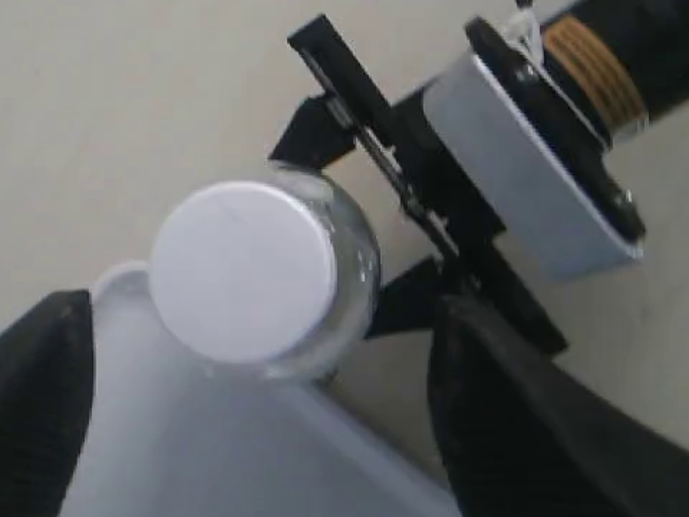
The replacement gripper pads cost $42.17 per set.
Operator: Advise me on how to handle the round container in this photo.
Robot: Grip it gently around its sides and keep it upright in case the lid is loose.
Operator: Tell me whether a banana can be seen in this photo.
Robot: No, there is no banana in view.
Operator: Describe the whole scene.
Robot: A round container with a flat white top sits between the black jaws of a mechanical gripper reaching in from the upper right. A pale, tray-like surface lies below it, and two dark fingers show at the lower left and right. The background is a plain beige-grey surface and the picture is blurry.
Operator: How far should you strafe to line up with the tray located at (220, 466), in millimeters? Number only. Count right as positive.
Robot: -22
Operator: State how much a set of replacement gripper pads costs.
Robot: A set of replacement gripper pads costs $42.17.
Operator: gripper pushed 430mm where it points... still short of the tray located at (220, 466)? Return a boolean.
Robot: false
